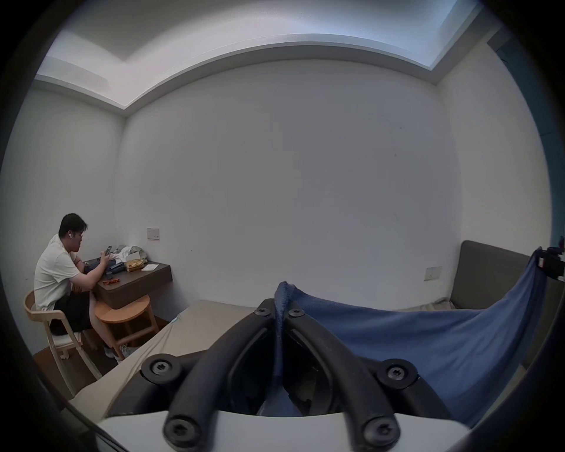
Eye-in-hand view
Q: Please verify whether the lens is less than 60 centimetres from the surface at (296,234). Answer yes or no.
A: No.
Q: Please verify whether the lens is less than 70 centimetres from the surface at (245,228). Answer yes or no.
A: No.
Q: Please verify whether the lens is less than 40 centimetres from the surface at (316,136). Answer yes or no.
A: No.
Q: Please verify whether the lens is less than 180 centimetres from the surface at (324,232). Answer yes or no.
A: Yes.
